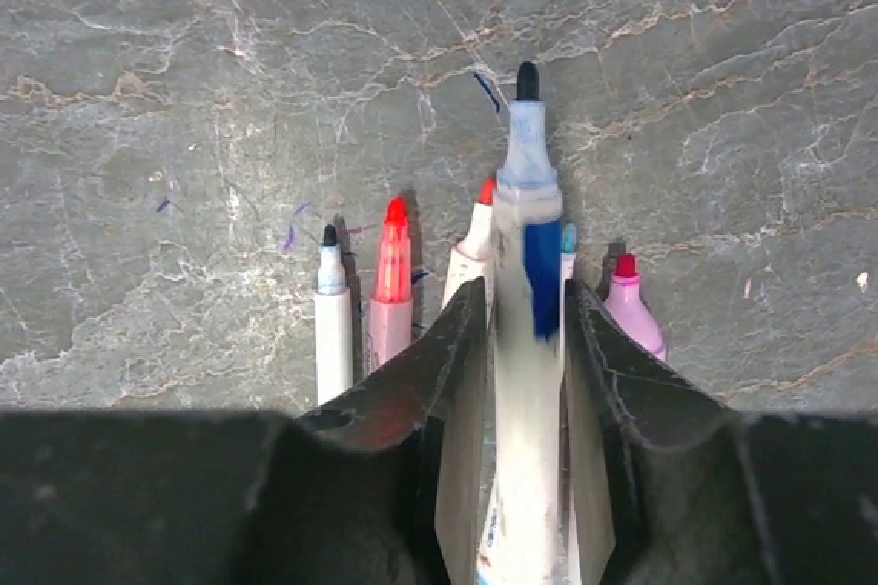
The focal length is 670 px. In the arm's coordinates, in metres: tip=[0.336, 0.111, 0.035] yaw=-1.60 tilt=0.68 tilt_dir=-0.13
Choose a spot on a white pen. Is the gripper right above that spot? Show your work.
White pen: pixel (332, 278)
Spot straight below the gripper: (525, 287)
Gap right in the picture ≈ -0.048 m
Gap up in the picture ≈ -0.002 m
Picture right, in the arm's axes = (cos(yaw), sin(yaw)) = (cos(-1.60), sin(-1.60)) = (-0.029, -1.000)
Picture up, in the arm's axes = (-sin(yaw), cos(yaw)) = (1.000, -0.029)
Move = gap right × picture right + gap up × picture up = -0.048 × (-0.029, -1.000) + (-0.002) × (1.000, -0.029) = (-0.001, 0.048) m
Target = tip + move = (0.336, 0.111) + (-0.001, 0.048) = (0.335, 0.159) m
Distance to move = √((-0.001)² + 0.048²) = 0.048 m
Lined up (within 0.02 m)? 0.048 ≥ 0.02, so no
